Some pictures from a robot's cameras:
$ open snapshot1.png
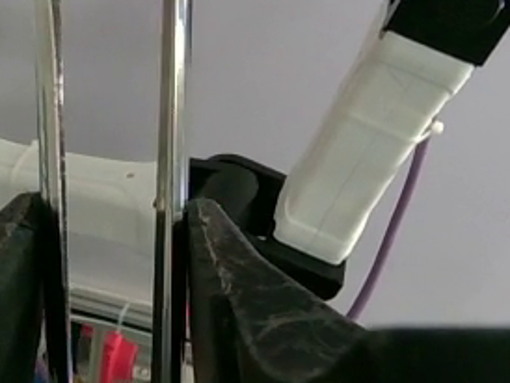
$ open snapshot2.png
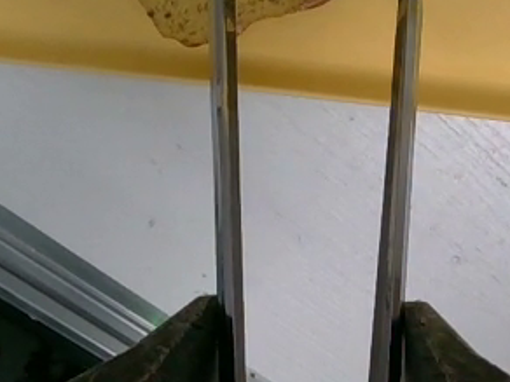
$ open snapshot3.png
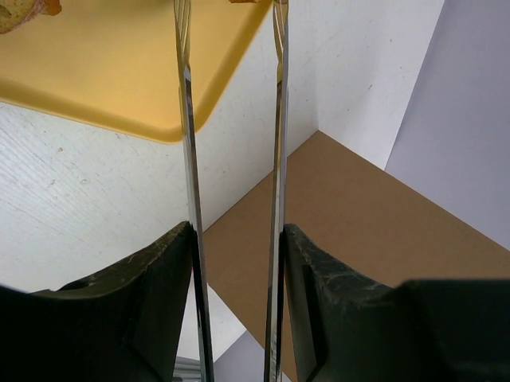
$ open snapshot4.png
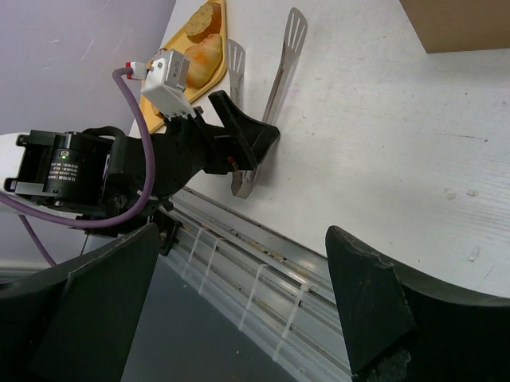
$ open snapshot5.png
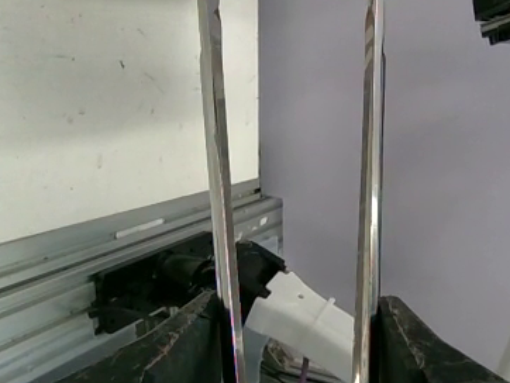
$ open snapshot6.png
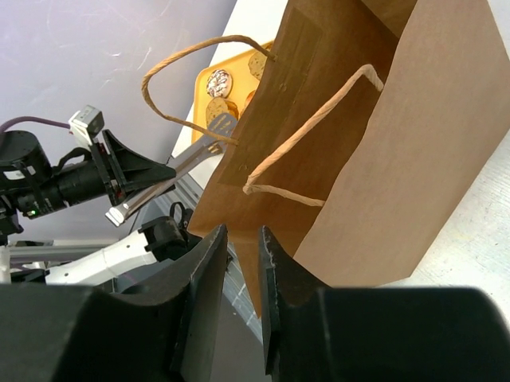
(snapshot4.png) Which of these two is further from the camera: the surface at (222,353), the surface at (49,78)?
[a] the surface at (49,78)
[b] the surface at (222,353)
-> [a]
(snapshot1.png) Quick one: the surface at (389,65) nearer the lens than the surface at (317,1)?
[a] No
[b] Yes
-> [b]
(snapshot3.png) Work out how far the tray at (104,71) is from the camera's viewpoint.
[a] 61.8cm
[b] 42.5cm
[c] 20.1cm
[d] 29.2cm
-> [c]
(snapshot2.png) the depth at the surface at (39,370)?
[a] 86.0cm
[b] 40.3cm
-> [b]
